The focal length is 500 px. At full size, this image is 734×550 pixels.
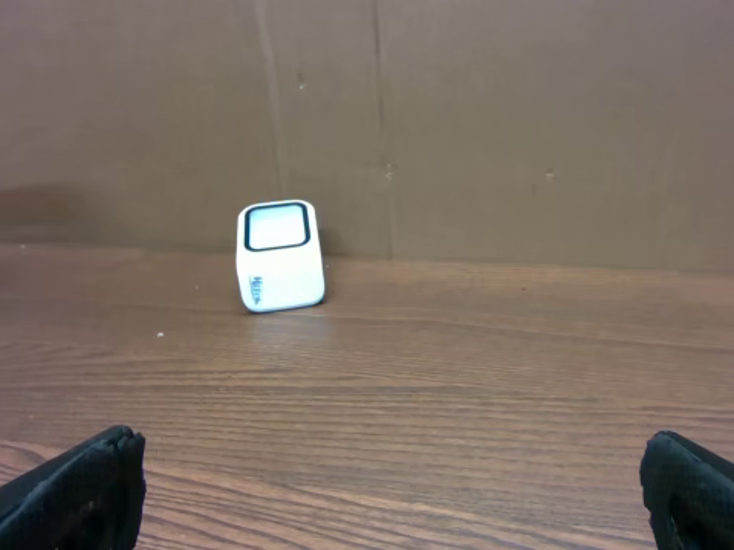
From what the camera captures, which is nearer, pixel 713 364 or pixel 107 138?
pixel 713 364

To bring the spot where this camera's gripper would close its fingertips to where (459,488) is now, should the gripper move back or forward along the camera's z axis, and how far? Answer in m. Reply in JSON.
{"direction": "forward", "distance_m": 0.217}

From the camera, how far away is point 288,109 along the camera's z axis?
2.038 feet

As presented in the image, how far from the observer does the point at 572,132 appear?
52.9 cm

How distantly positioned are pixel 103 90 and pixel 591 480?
738 mm

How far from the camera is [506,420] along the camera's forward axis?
361 millimetres

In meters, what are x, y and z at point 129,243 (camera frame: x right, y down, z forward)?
(-0.368, -0.049, 0.800)

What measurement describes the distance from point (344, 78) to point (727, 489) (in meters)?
0.583

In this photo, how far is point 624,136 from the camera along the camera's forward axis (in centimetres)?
51.4

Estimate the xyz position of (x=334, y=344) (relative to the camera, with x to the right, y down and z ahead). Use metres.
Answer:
(-0.030, 0.067, 0.480)

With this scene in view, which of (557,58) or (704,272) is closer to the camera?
(557,58)

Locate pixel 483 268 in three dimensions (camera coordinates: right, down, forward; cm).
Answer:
(14.6, -0.9, 60.6)

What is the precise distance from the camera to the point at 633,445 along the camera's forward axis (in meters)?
0.326

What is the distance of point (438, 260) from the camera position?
0.640 meters

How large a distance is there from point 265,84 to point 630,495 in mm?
569

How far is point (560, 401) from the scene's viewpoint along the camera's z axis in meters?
0.374

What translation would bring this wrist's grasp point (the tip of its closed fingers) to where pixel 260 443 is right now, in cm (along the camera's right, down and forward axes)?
(-8.4, 8.8, 27.3)

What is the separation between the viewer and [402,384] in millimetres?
414

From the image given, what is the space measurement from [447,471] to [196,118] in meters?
0.553

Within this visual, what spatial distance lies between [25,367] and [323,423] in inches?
12.40

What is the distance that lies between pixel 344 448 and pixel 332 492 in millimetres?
38

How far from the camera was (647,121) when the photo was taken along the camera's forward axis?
1.645ft

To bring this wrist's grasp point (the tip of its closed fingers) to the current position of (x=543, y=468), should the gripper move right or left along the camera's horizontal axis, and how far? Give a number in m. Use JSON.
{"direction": "right", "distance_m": 0.109}

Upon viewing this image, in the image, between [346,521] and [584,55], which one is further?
[584,55]

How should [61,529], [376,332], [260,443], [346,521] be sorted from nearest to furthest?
[61,529], [346,521], [260,443], [376,332]

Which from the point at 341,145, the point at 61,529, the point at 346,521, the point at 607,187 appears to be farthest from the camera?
the point at 341,145

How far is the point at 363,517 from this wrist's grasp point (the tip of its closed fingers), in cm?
23.4
